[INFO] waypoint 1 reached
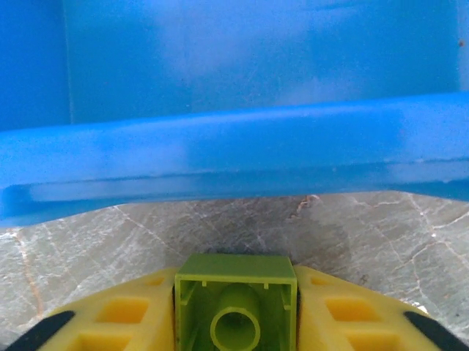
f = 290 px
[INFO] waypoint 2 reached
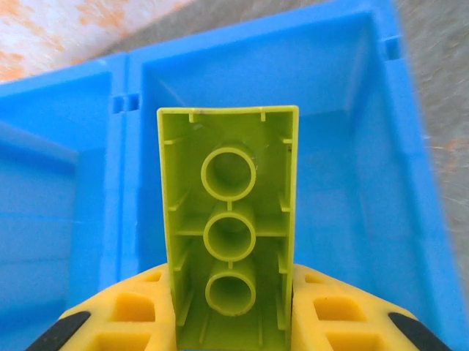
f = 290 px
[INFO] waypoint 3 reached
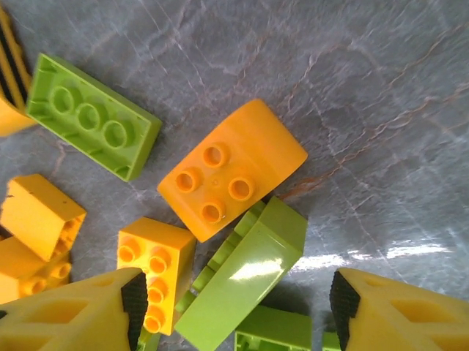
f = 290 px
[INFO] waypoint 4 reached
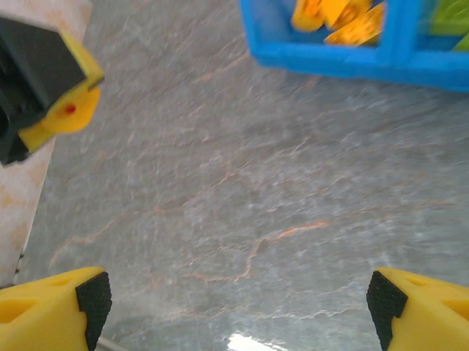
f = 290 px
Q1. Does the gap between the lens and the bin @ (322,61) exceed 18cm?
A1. yes

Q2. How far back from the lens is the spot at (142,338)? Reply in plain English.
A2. The spot at (142,338) lies at roughly 37.0cm from the camera.

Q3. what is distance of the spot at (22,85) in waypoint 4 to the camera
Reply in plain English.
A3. The z-distance from the camera to the spot at (22,85) in waypoint 4 is 17.5cm.

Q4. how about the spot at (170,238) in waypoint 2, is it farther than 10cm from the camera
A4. no

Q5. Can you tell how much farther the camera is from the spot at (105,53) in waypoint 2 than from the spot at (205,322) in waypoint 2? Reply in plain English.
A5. Relative to the spot at (205,322) in waypoint 2, the spot at (105,53) in waypoint 2 is further back by 26.5cm.

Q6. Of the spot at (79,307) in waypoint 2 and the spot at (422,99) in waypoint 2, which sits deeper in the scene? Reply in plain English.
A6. Between the spot at (79,307) in waypoint 2 and the spot at (422,99) in waypoint 2, the object deeper in the scene is the spot at (422,99) in waypoint 2.

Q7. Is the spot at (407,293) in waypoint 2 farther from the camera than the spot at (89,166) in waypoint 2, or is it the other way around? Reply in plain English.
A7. Of the spot at (407,293) in waypoint 2 and the spot at (89,166) in waypoint 2, the one with the larger depth is the spot at (89,166) in waypoint 2.

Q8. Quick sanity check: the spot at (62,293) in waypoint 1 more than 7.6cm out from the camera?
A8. yes

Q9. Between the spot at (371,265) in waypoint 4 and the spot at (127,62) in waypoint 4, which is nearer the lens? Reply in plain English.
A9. Of the spot at (127,62) in waypoint 4 and the spot at (371,265) in waypoint 4, the one in front from the camera's view is the spot at (371,265) in waypoint 4.

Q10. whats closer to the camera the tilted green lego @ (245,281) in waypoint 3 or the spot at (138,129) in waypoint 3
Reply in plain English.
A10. Between the tilted green lego @ (245,281) in waypoint 3 and the spot at (138,129) in waypoint 3, the one closer to the camera is the tilted green lego @ (245,281) in waypoint 3.

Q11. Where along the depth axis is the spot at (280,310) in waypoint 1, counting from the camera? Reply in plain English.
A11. The spot at (280,310) in waypoint 1 lies at roughly 8.2cm from the camera.

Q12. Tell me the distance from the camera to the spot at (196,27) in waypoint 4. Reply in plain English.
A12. The depth of the spot at (196,27) in waypoint 4 is 46.6cm.

